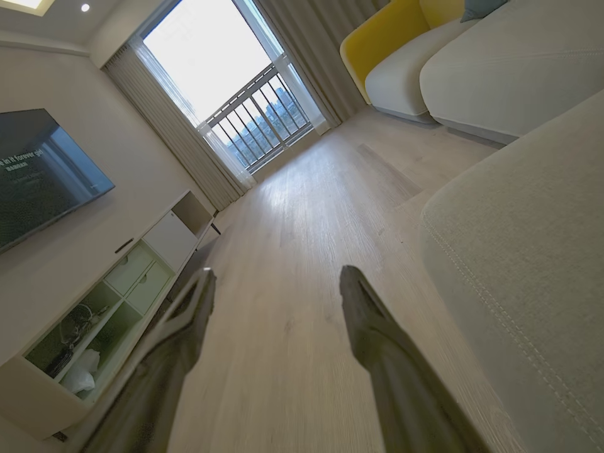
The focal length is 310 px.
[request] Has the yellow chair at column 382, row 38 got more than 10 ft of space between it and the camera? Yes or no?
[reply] No
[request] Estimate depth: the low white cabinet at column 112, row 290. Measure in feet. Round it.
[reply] 5 ft
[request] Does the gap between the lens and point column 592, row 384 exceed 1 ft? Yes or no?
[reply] No
